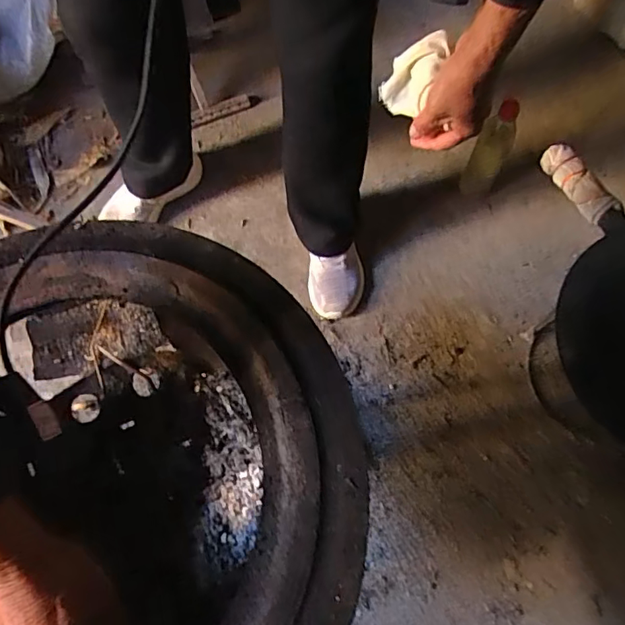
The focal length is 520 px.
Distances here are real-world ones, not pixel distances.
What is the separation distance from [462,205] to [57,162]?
0.839 metres

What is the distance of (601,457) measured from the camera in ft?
2.851

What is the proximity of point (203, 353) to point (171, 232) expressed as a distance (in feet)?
0.486

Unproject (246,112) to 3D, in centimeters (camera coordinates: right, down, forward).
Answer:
(-14.1, -42.7, 110.4)

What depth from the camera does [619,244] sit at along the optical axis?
2.388 feet

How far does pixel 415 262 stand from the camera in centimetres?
99.4

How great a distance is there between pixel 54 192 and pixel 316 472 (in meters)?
0.957

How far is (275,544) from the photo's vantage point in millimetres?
317

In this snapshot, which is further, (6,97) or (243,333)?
(6,97)

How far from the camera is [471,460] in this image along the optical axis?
2.831 ft

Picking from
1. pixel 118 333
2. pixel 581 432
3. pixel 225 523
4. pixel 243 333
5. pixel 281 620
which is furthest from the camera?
pixel 581 432

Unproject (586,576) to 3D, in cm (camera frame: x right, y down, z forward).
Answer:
(42.9, 41.3, 80.9)

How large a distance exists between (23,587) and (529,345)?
0.840m

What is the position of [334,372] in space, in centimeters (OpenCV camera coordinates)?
(1.5, 4.0, 34.6)

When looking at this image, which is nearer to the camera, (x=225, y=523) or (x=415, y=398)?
(x=225, y=523)

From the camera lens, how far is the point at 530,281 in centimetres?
97.0

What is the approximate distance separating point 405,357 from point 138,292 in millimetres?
624

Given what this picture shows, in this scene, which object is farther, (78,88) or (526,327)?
(78,88)

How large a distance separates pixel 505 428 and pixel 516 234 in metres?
0.374

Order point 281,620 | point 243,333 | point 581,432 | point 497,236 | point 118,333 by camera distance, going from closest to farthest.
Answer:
1. point 281,620
2. point 243,333
3. point 118,333
4. point 581,432
5. point 497,236

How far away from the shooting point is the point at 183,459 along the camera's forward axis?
1.690ft

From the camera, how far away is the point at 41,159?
42.26 inches

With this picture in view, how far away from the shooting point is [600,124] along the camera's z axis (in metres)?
1.106
